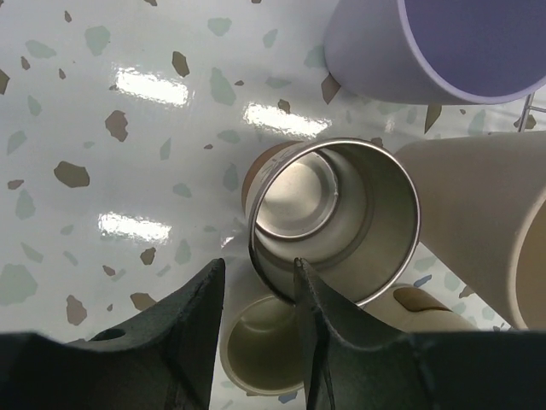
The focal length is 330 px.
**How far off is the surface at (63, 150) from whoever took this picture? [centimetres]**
18.7 cm

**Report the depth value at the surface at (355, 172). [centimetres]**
18.5 cm

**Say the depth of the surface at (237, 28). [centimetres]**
19.0 cm

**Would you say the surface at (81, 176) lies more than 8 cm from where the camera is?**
yes

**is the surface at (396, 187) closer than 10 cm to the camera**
no

